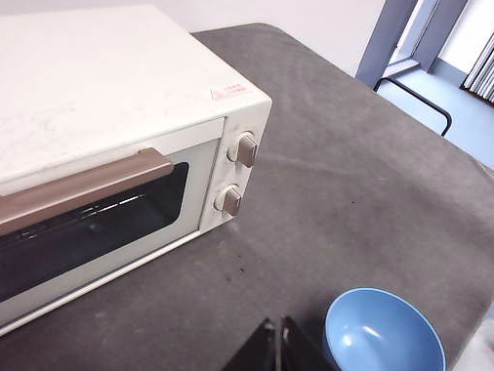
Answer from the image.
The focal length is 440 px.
[request] Would the bowl at pixel <386, 347> have to move leftward in the picture to reach its centre? Format: JSON
[reply] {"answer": "yes"}
[request] With the camera held level facing north, which way from centre lies the bowl at pixel <386, 347>, east or west? Format: JSON
[reply] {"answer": "east"}
